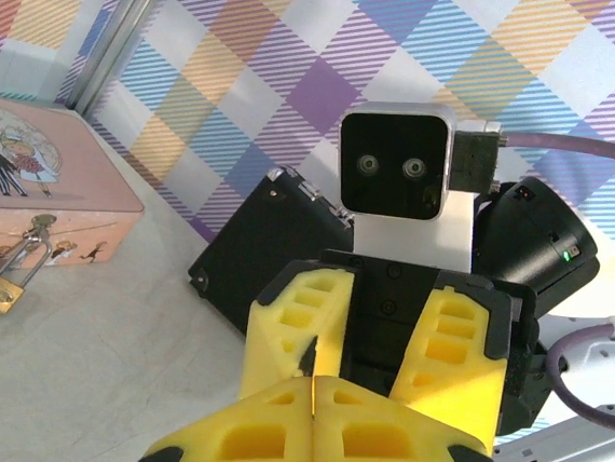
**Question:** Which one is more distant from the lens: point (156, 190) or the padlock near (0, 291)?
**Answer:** Point (156, 190)

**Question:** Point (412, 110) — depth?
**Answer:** Approx. 15.7 cm

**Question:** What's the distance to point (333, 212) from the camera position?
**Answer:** Approx. 52.7 cm

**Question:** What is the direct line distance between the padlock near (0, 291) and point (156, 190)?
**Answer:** Approx. 43.9 cm

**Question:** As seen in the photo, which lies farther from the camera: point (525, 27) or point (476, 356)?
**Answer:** Point (525, 27)

